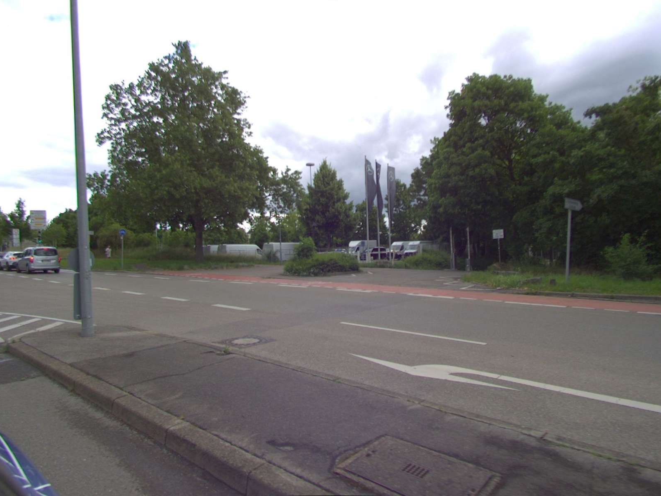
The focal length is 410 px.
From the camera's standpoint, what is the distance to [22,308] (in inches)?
470

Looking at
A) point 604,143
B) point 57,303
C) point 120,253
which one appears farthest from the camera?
point 120,253

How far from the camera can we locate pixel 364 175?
31296 millimetres

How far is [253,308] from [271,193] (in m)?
25.2

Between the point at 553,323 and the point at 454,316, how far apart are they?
197 centimetres

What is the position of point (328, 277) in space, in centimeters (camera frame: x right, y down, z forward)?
(-11, 157, 2270)

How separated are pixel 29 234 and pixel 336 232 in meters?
38.3

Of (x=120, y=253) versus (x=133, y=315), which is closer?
(x=133, y=315)

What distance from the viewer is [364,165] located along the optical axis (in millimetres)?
31265

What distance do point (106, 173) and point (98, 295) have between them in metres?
19.4

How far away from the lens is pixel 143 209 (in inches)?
1133

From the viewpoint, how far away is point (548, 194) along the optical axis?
19986 millimetres

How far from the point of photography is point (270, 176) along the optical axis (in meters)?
34.3

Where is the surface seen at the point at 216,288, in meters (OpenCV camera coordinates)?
(-4.67, 1.63, 17.00)

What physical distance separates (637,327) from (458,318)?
3.25 m

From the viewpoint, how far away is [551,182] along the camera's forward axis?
21851 mm

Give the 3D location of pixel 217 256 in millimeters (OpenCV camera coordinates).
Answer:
(-13232, 954, 48296)

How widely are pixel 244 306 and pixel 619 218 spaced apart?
1772 cm

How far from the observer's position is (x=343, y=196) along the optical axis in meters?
42.1

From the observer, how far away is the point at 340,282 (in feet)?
64.7

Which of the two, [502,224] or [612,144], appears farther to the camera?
[502,224]

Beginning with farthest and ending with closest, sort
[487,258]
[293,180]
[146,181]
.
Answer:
[487,258] > [293,180] > [146,181]
